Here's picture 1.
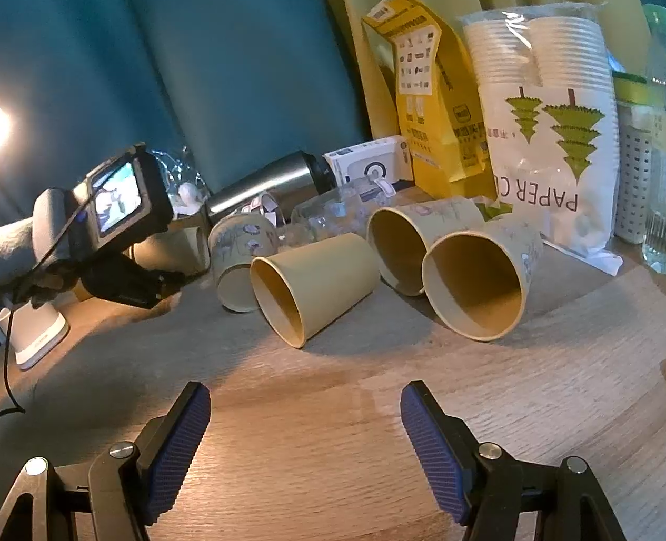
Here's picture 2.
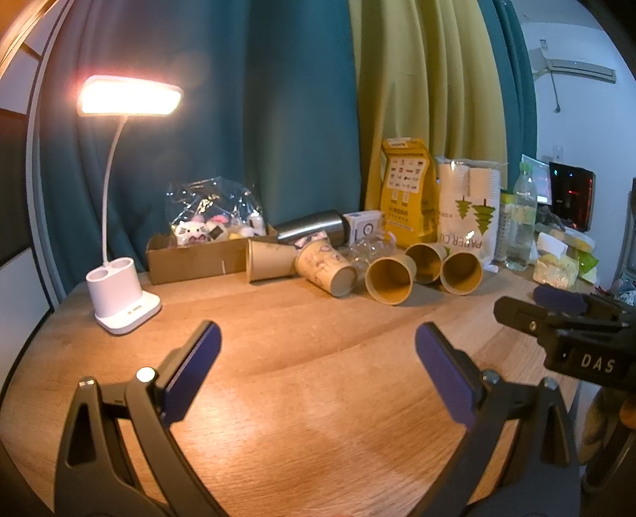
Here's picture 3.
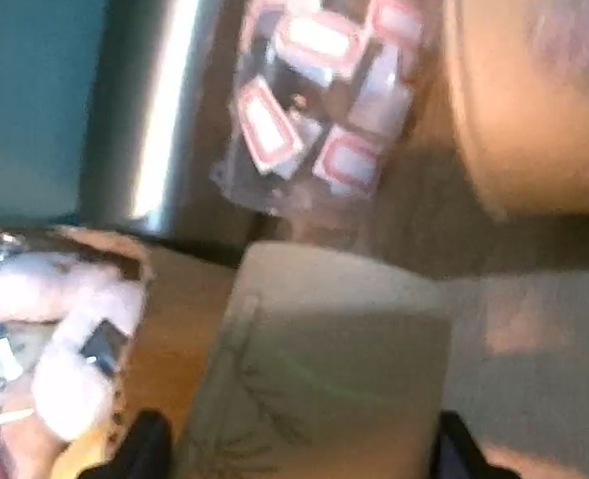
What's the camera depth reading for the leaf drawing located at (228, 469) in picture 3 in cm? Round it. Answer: ~9 cm.
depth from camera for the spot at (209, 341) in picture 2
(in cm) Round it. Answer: ~10 cm.
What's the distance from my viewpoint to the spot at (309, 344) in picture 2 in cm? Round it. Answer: ~27 cm.
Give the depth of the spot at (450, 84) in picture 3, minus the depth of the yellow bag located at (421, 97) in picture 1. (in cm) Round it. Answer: -25 cm.
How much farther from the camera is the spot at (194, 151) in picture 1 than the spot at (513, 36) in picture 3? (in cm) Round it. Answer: 37 cm.
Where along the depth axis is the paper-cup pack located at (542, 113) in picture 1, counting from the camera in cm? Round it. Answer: ~21 cm.
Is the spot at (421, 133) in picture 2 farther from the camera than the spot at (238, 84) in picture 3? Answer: Yes.
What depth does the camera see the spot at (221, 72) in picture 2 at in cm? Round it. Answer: ~39 cm.
